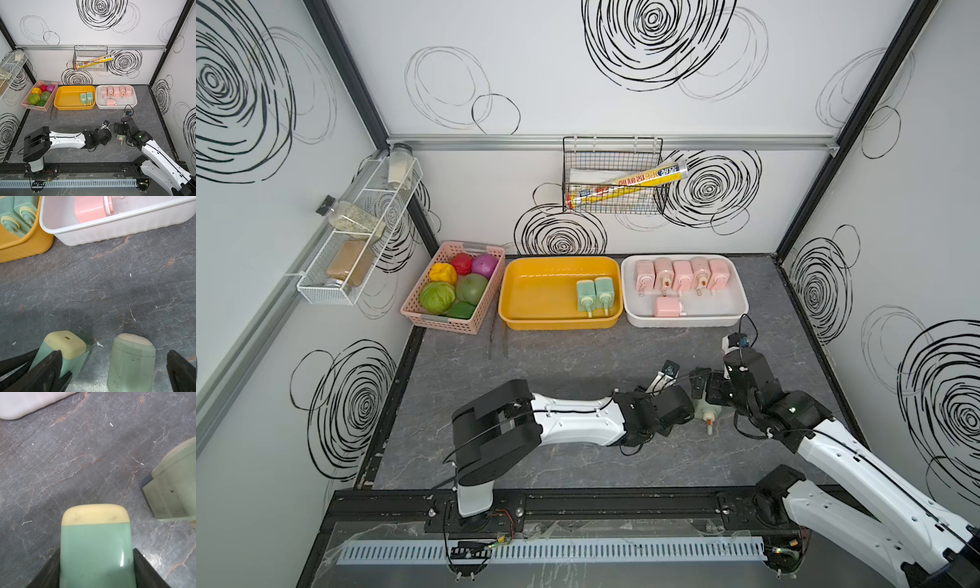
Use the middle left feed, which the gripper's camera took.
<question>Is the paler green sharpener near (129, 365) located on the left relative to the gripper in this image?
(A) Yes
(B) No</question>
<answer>(B)</answer>
